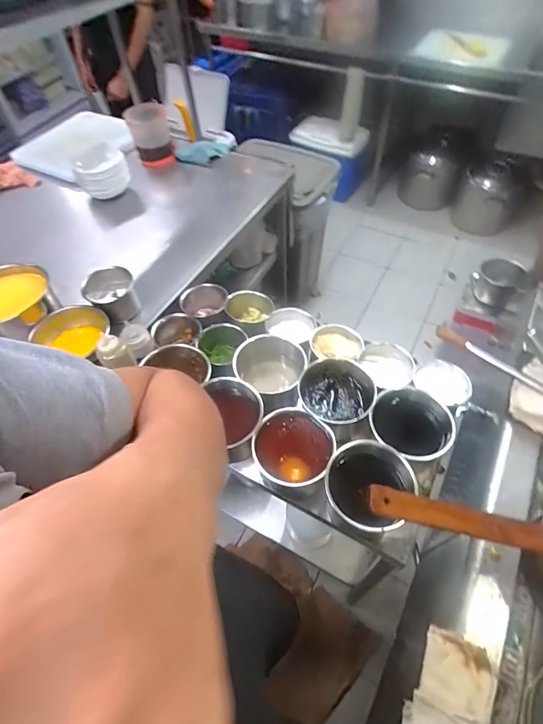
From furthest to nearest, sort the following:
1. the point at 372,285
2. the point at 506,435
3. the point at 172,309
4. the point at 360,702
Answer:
the point at 372,285
the point at 360,702
the point at 172,309
the point at 506,435

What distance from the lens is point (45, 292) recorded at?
0.910 meters

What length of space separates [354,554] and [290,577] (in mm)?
342

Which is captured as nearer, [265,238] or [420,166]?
[265,238]

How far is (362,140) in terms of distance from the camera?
248.7 centimetres

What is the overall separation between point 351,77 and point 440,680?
2658mm

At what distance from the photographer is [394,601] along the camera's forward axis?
132.8 cm

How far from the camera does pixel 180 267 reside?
1.090 metres

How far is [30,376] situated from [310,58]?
2.647m

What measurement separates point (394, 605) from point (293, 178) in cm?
151.8

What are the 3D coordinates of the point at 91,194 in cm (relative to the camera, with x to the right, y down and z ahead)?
(-62.1, -57.9, 133.4)

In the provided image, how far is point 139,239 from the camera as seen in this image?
4.649 feet

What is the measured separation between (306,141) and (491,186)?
1134mm

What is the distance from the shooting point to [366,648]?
1.181 metres

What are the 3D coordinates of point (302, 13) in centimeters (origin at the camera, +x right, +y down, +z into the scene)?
(16.5, -184.7, 204.5)

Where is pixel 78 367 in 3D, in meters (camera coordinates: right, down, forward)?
(-0.142, 0.004, 0.284)

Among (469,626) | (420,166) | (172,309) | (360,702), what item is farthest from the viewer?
(420,166)

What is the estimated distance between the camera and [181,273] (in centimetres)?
108.8

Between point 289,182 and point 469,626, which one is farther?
point 289,182

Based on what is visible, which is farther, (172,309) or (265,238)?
(265,238)

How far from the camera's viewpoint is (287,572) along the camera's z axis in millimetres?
1396

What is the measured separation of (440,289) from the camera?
2.117m

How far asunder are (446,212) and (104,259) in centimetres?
209.5
